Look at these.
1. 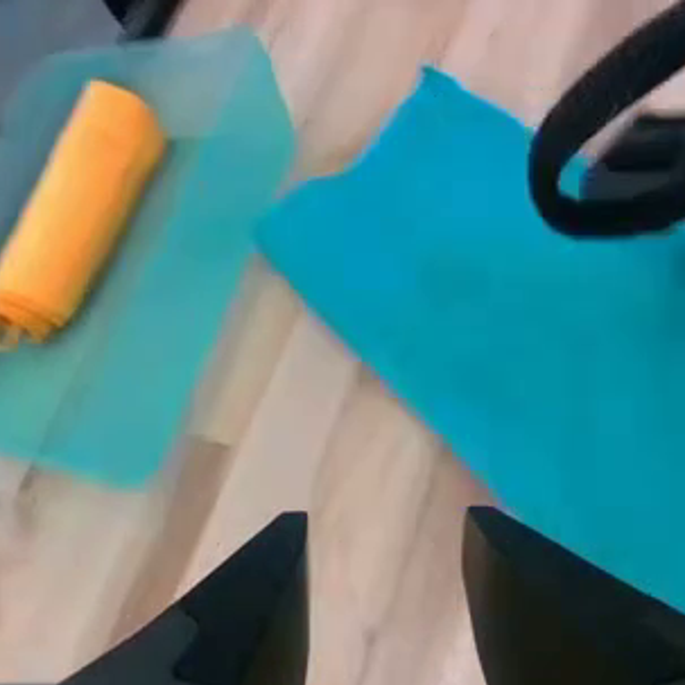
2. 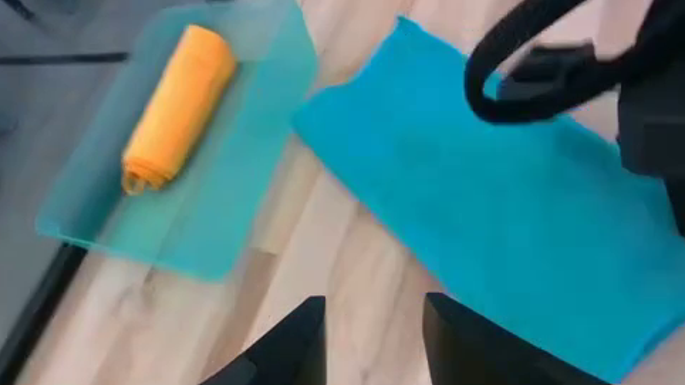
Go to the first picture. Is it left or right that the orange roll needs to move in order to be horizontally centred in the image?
right
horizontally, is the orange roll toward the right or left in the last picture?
left
